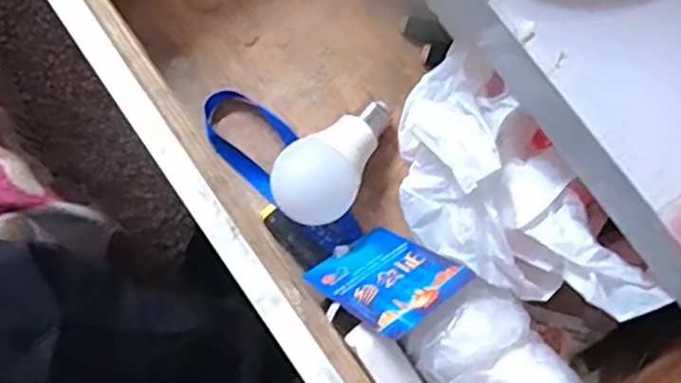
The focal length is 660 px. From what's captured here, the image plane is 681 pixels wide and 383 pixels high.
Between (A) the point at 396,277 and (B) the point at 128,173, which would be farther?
(B) the point at 128,173

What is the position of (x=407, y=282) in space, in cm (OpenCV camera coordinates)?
(4.1, 5.5, 40.1)

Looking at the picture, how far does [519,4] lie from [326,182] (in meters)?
0.170

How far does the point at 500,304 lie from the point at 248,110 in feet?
0.737

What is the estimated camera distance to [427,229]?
430 millimetres

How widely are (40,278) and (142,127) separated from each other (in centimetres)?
10.5

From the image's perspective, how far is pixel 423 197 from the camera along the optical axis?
41.8cm

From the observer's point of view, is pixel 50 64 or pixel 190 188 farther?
pixel 50 64

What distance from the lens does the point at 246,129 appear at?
0.480 meters

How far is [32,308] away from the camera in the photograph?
289 mm

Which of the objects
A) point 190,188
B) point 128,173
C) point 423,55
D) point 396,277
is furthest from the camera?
point 128,173

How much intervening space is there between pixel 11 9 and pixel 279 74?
42.8 centimetres

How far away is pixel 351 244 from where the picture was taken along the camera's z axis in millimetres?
451

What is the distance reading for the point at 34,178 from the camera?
468 millimetres

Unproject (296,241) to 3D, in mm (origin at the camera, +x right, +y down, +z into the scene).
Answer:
(-30, 34, 450)

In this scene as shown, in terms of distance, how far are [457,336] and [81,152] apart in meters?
0.504

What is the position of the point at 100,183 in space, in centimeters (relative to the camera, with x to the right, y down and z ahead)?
(-25.9, -0.9, 71.0)

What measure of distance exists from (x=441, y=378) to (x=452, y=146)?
0.133 m

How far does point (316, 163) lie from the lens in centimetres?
43.5

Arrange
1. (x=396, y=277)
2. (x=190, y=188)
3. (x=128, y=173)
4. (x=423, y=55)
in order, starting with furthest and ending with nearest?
(x=128, y=173), (x=423, y=55), (x=396, y=277), (x=190, y=188)

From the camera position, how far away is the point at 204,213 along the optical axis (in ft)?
1.178

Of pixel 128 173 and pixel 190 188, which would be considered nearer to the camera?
pixel 190 188

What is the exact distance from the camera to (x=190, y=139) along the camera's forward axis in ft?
1.324
